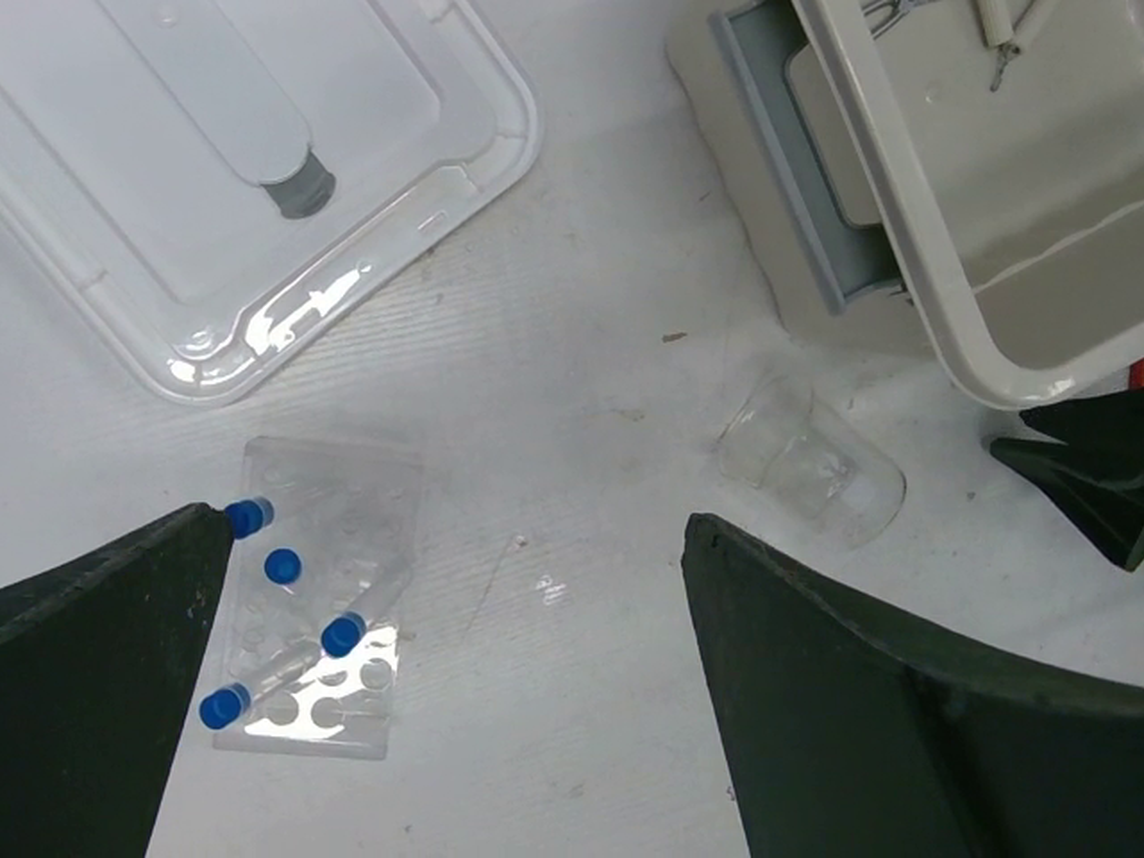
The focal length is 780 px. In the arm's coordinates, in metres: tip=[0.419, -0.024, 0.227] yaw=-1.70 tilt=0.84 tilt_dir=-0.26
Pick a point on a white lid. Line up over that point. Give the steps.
White lid: pixel (152, 126)
Going straight down, the gripper lands at: (406, 447)
Error right in the picture ≈ -0.110 m
Error up in the picture ≈ 0.142 m
Picture right, in the arm's axes = (cos(yaw), sin(yaw)) = (cos(-1.70), sin(-1.70)) = (-0.129, -0.992)
Picture up, in the arm's axes = (-sin(yaw), cos(yaw)) = (0.992, -0.129)
Move = error right × picture right + error up × picture up = -0.110 × (-0.129, -0.992) + 0.142 × (0.992, -0.129) = (0.155, 0.091) m
Target = tip + move = (0.419, -0.024) + (0.155, 0.091) = (0.574, 0.067) m
Length of the move = √(0.155² + 0.091²) = 0.180 m
Lined up to begin with (within 0.02 m)? 0.180 ≥ 0.02, so no
